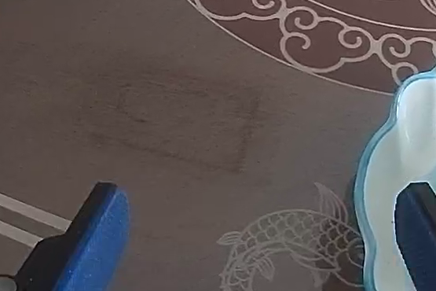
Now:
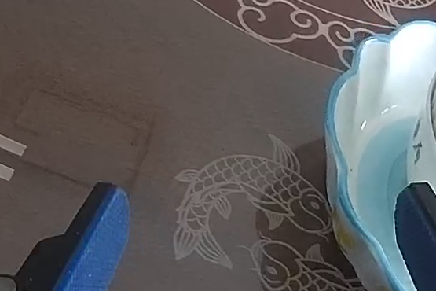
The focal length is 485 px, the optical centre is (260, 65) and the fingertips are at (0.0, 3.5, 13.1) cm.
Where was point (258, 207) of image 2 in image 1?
[303, 264]
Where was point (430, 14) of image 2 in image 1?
out of view
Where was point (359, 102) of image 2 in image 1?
[404, 151]
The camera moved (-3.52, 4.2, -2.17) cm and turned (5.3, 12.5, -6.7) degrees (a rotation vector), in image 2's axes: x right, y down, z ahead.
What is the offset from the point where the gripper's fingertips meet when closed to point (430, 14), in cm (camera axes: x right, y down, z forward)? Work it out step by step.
In image 1: out of view, so can't triangulate
Depth ≈ 35.4 cm
Right of the camera ≈ 13.1 cm
Down from the camera ≈ -3.9 cm
Offset = (right, down, depth) − fingertips = (13.1, -3.9, 35.4) − (0.0, 3.5, 13.1) = (13.1, -7.4, 22.3) cm
Is that point where the fingertips would close? no
